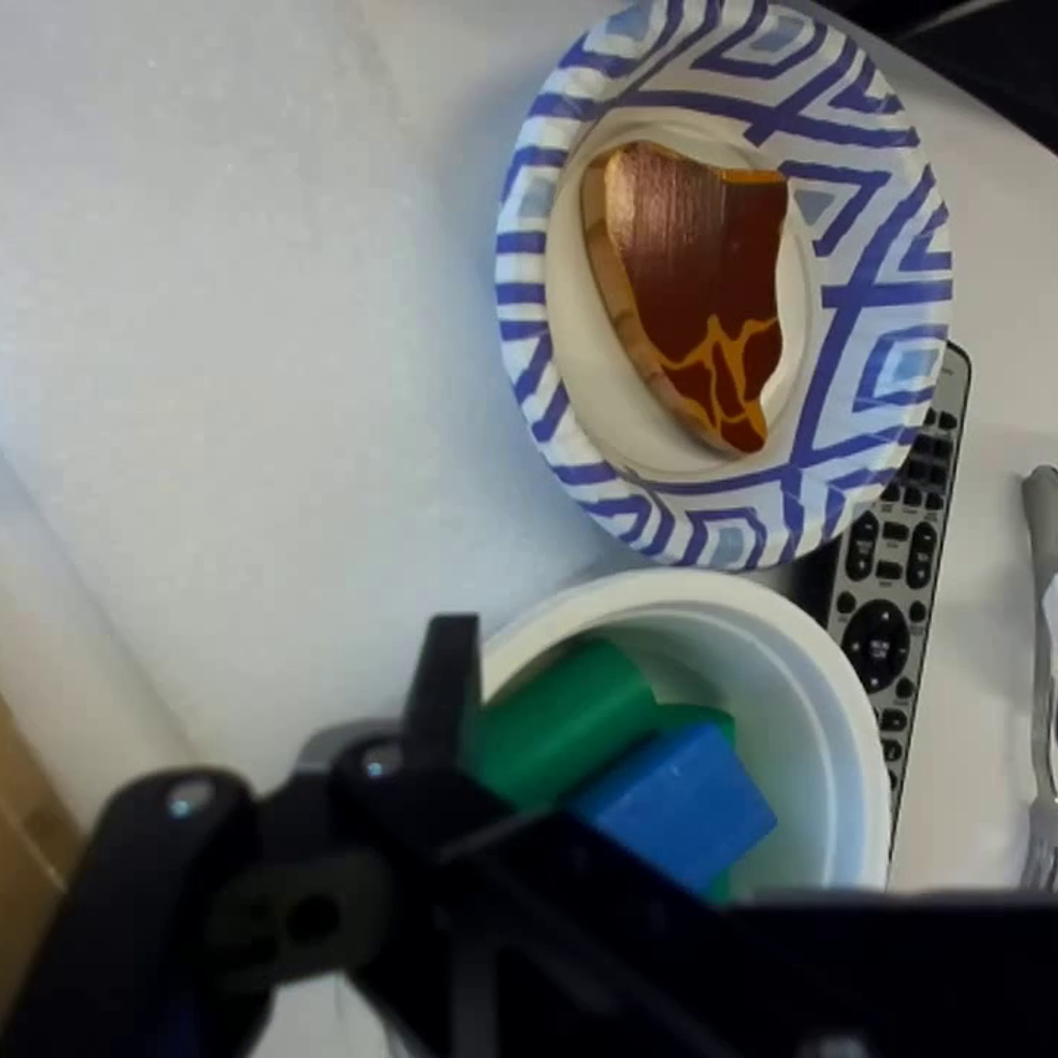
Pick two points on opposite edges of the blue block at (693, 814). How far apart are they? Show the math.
Actual size ≈ 3.7 cm
Opposite edges: (628, 753), (740, 859)
Size in the image = √((740 − 628)² + (859 − 753)²) = 154 px
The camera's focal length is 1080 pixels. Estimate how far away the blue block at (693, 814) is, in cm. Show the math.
Distance from the camera = focal length × actual size / size in the image = 1080 × 3.7 / 154 = 25.9 cm
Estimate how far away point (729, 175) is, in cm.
30.7
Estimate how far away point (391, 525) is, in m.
0.27
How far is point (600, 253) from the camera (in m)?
0.29
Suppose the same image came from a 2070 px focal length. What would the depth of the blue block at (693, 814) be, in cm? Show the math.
Distance from the camera = focal length × actual size / size in the image = 2070 × 3.7 / 154 = 49.7 cm
